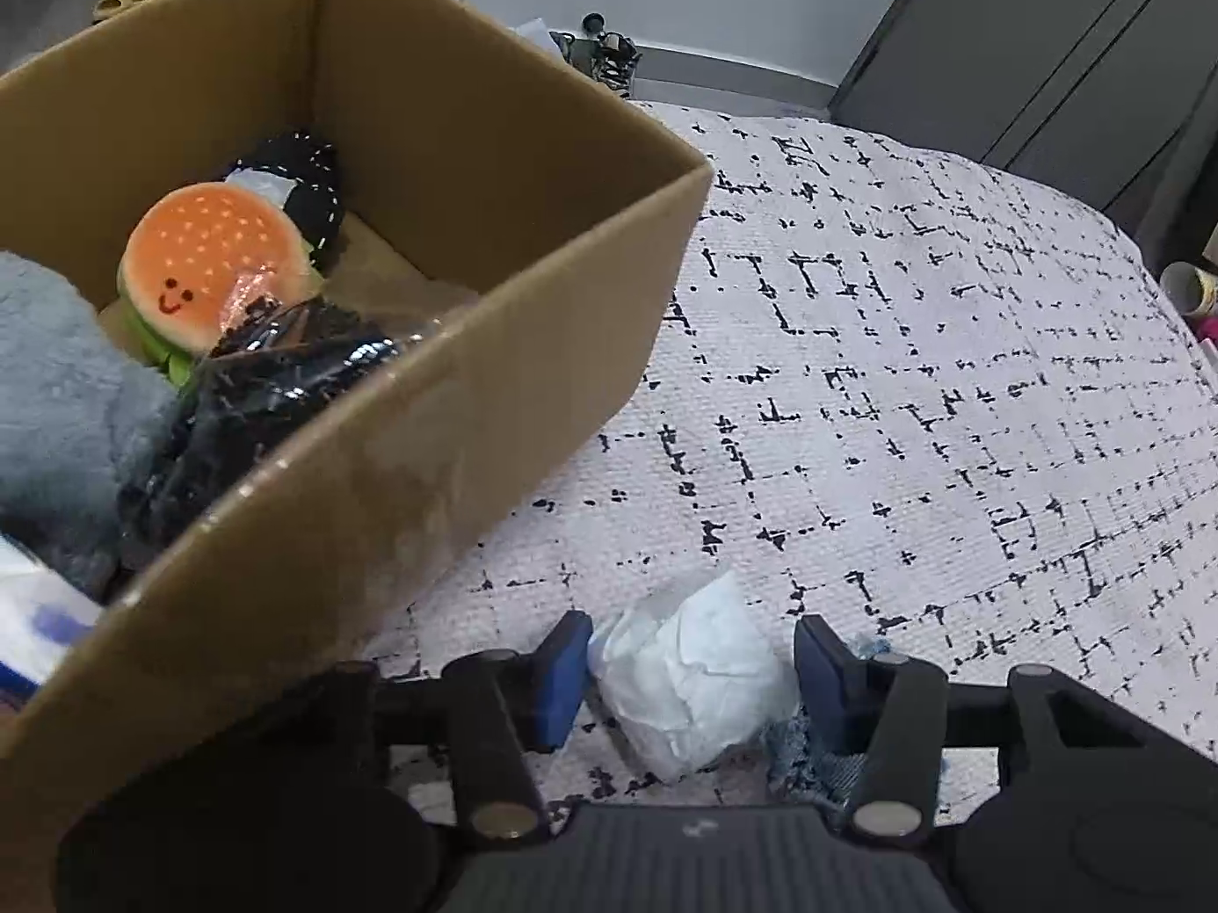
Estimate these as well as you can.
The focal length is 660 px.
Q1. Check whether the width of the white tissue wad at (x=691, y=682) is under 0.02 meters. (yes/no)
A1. No.

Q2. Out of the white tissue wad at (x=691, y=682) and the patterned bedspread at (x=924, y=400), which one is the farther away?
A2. The patterned bedspread.

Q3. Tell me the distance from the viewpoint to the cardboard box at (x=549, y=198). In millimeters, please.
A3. 136 millimeters.

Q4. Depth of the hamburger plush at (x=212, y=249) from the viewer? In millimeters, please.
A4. 120 millimeters.

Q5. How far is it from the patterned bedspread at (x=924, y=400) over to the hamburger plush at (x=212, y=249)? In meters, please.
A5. 0.242 meters.

